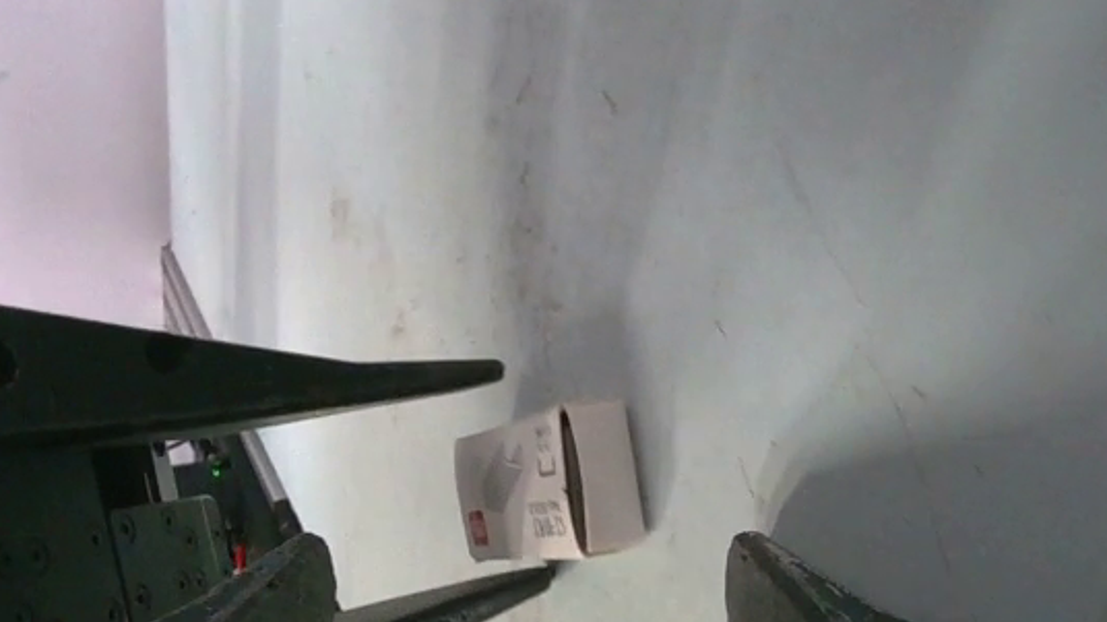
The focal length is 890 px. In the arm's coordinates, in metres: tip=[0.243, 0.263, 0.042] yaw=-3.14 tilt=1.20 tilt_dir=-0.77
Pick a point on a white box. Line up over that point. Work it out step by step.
White box: pixel (544, 470)
Going straight down, the gripper lands at: (699, 519)
Error right in the image: about -0.029 m
Error up in the image: about 0.006 m
Image right, in the arm's axes = (cos(yaw), sin(yaw)) = (cos(-3.14), sin(-3.14)) = (-1.000, -0.002)
Image up, in the arm's axes = (-sin(yaw), cos(yaw)) = (0.002, -1.000)
Move = error right * image right + error up * image up = -0.029 * (-1.000, -0.002) + 0.006 * (0.002, -1.000) = (0.029, -0.006) m
New position = tip + move = (0.243, 0.263) + (0.029, -0.006) = (0.272, 0.257) m
Distance to move = sqrt(0.029^2 + (-0.006)^2) = 0.030 m
Already lined up (within 0.02 m)? 0.030 >= 0.02, so no
